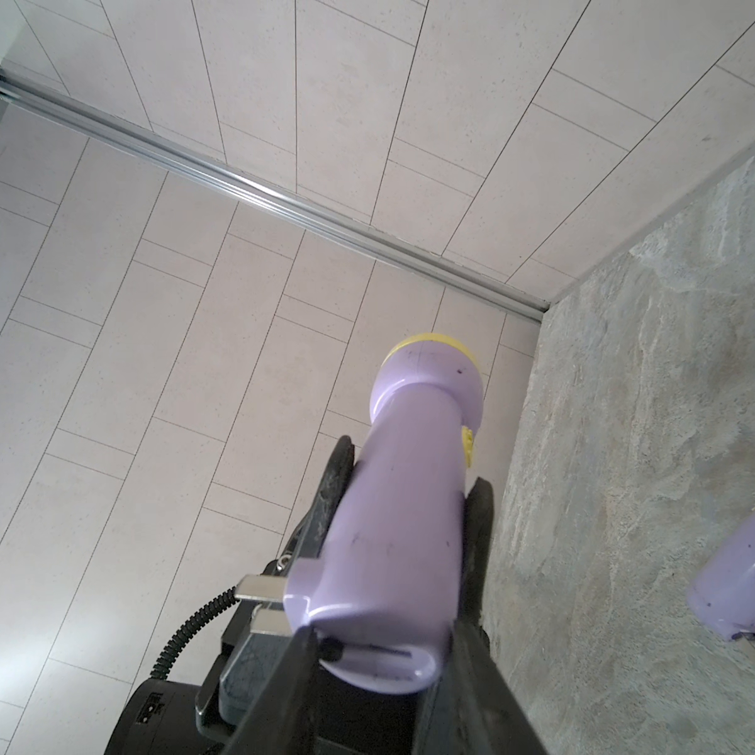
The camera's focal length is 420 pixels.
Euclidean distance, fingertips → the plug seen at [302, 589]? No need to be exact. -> 0.02 metres
